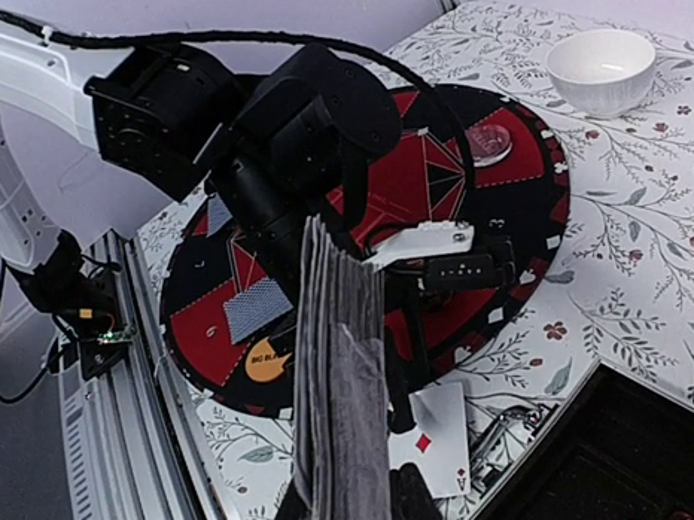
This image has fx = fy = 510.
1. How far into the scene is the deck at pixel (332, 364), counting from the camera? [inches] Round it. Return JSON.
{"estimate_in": 4}
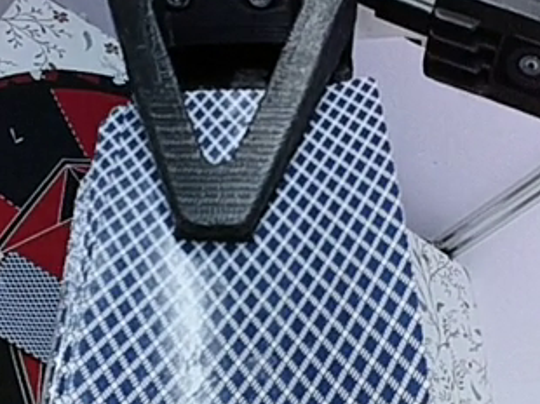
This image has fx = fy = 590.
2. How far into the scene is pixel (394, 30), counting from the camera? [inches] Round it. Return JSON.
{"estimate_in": 7}
